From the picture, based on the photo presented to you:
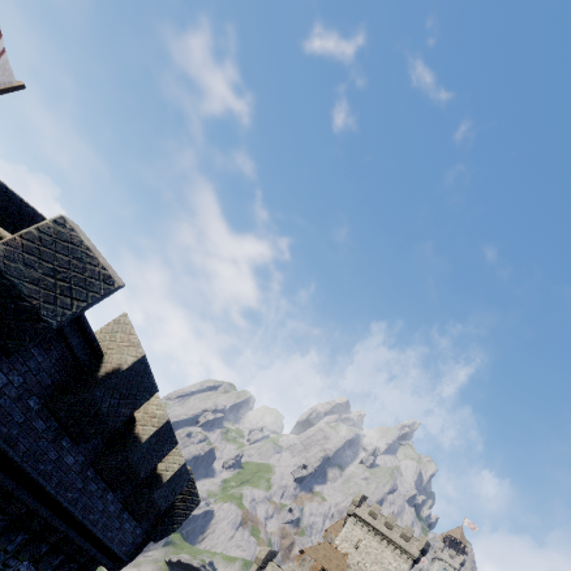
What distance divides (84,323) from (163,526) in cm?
905

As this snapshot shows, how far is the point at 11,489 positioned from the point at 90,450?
1.52m

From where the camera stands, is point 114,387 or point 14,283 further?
point 114,387

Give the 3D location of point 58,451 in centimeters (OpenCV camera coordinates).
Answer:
(-443, 333, 837)

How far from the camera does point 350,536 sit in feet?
172

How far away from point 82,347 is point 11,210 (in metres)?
2.81

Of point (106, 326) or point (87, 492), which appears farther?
point (87, 492)

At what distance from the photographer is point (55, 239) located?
22.2 ft

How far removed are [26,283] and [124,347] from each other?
98.6 inches

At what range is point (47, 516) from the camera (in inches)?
355

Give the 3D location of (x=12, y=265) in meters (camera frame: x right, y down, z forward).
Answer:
(-3.81, -0.22, 6.38)

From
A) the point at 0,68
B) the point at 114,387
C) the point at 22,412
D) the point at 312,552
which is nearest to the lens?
the point at 22,412

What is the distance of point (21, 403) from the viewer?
7.24 metres

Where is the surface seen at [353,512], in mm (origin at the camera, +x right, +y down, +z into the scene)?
(9620, 31907, 54291)

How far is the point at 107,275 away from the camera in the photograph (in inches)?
279

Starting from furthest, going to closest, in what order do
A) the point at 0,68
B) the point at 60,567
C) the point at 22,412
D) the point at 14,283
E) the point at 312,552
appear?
the point at 312,552 → the point at 0,68 → the point at 60,567 → the point at 22,412 → the point at 14,283

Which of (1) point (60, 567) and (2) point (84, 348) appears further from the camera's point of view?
(1) point (60, 567)

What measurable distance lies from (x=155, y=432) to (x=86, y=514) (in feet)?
8.69

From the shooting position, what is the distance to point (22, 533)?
9.27 m

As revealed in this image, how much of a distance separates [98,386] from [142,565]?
89.7 m

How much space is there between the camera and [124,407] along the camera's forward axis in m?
8.58

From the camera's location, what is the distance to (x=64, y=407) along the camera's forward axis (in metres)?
7.56

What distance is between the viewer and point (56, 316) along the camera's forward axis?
6522 mm
